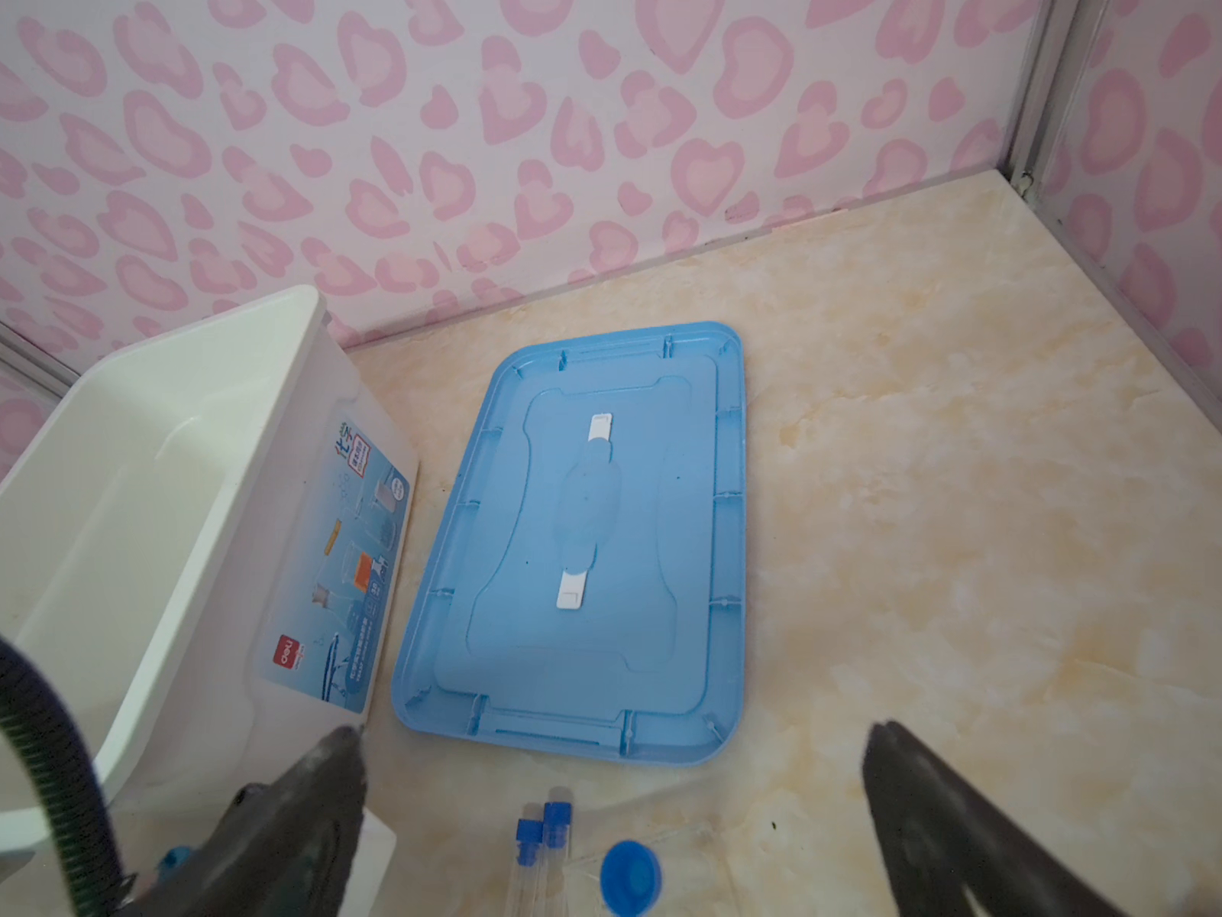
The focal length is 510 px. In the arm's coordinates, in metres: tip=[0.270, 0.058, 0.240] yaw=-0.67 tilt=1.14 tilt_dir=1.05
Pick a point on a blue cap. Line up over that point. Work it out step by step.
Blue cap: at (629, 864)
Where the gripper would land: (743, 830)
Offset right in the picture ≈ -0.017 m
Offset up in the picture ≈ -0.014 m
Picture right, in the arm's axes = (cos(yaw), sin(yaw)) = (cos(-0.67), sin(-0.67)) = (0.784, -0.621)
Picture up, in the arm's axes = (-sin(yaw), cos(yaw)) = (0.621, 0.784)
Move = offset right × picture right + offset up × picture up = -0.017 × (0.784, -0.621) + (-0.014) × (0.621, 0.784) = (-0.022, 0.000) m
Goal = tip + move = (0.270, 0.058) + (-0.022, 0.000) = (0.248, 0.058) m
Distance to move = √((-0.022)² + 0.000²) = 0.022 m
Lined up to begin with (within 0.02 m)? 0.022 ≥ 0.02, so no
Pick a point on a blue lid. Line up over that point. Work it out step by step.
Blue lid: at (573, 638)
Where the gripper would land: (743, 830)
Offset right in the picture ≈ -0.098 m
Offset up in the picture ≈ 0.104 m
Picture right, in the arm's axes = (cos(yaw), sin(yaw)) = (cos(-0.67), sin(-0.67)) = (0.784, -0.621)
Picture up, in the arm's axes = (-sin(yaw), cos(yaw)) = (0.621, 0.784)
Move = offset right × picture right + offset up × picture up = -0.098 × (0.784, -0.621) + 0.104 × (0.621, 0.784) = (-0.012, 0.142) m
Goal = tip + move = (0.270, 0.058) + (-0.012, 0.142) = (0.258, 0.200) m
Distance to move = √((-0.012)² + 0.142²) = 0.143 m
Lined up to begin with (within 0.02 m)? 0.143 ≥ 0.02, so no
